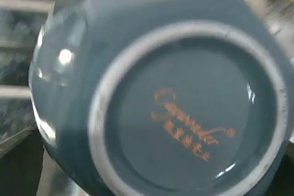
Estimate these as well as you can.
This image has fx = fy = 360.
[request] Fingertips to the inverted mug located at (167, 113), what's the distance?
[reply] 65 millimetres
